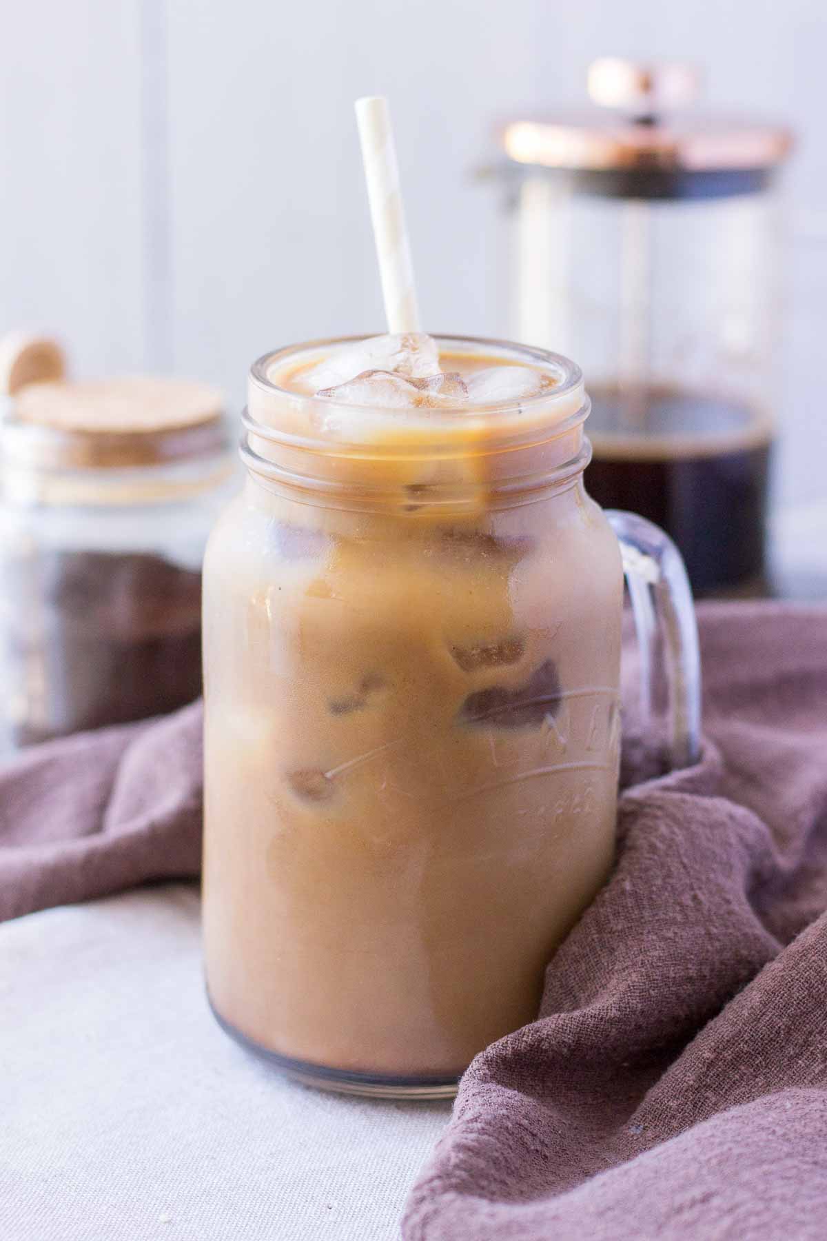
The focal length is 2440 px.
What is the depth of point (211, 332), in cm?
98.4
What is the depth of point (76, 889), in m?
0.539
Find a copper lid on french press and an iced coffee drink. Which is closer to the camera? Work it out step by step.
Copper lid on french press: at (650, 139), depth ≈ 71.0 cm
Iced coffee drink: at (403, 707), depth ≈ 44.8 cm
Comparison: 44.8 < 71.0
Answer: iced coffee drink
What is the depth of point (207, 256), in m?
0.964
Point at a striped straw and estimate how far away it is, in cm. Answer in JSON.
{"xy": [389, 215], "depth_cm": 47.3}
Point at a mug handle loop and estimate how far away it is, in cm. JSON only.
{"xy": [664, 638], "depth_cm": 52.0}
